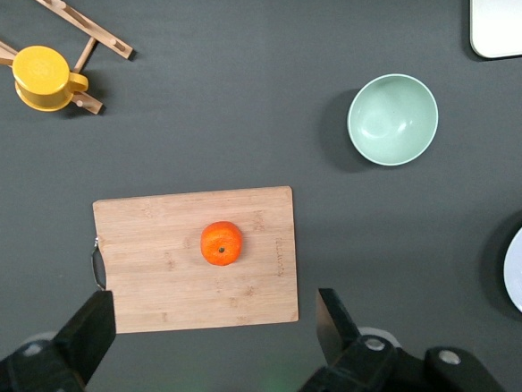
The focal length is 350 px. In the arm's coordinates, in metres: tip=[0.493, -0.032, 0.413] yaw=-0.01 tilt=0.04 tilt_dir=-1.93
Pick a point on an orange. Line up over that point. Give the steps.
Orange: at (221, 239)
Where the gripper would land: (235, 187)
Error right in the image ≈ -0.022 m
Error up in the image ≈ -0.070 m
Image right, in the arm's axes = (cos(yaw), sin(yaw)) = (cos(-0.01), sin(-0.01)) = (1.000, -0.010)
Image up, in the arm's axes = (-sin(yaw), cos(yaw)) = (0.010, 1.000)
Move = error right · image right + error up · image up = -0.022 · (1.000, -0.010) + (-0.070) · (0.010, 1.000) = (-0.023, -0.070) m
New position = tip + move = (0.493, -0.032) + (-0.023, -0.070) = (0.470, -0.102) m
Distance to move = √((-0.023)² + (-0.070)²) = 0.074 m
Lined up before the move (within 0.02 m)? 0.074 ≥ 0.02, so no
